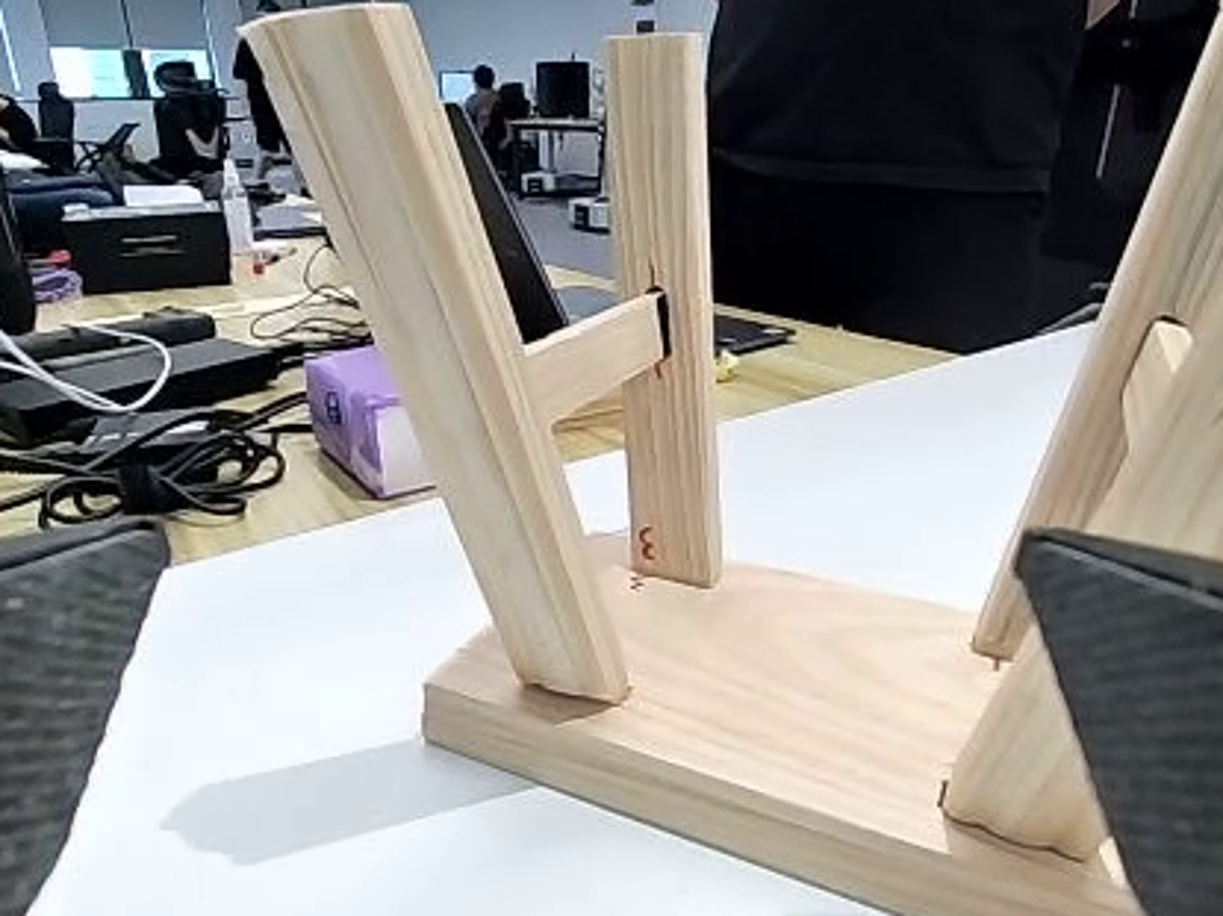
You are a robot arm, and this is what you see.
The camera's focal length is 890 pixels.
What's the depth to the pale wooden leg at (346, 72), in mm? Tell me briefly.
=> The distance between the lens and the pale wooden leg at (346, 72) is 191 mm.
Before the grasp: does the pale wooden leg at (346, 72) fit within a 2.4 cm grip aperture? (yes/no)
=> No
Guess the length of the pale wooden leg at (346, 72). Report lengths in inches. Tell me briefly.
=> The overall length of the pale wooden leg at (346, 72) works out to 7.9 in.
